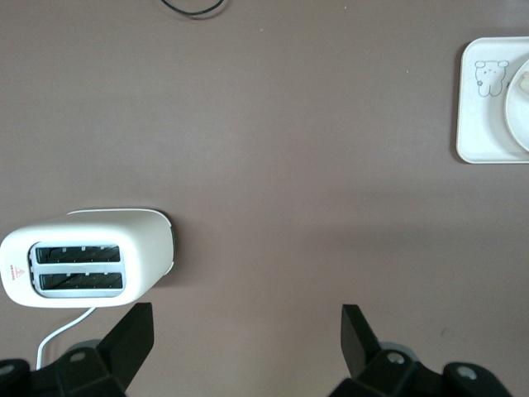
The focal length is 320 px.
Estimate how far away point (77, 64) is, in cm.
59.6
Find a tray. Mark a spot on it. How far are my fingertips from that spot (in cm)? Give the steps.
Where the fingertips would meet: at (247, 323), depth ≈ 16.4 cm
Tray: at (483, 125), depth ≈ 58.8 cm
Forward = object depth − fingertip depth = 58.8 − 16.4 = 42.4 cm
Right of the fingertips ≈ 41.0 cm
Down from the fingertips ≈ -20.4 cm
Distance = √(forward² + right² + down²) = √(42.4² + 41.0² + (-20.4)²) = 62.4 cm
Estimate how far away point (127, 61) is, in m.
0.593
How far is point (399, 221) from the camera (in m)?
0.617
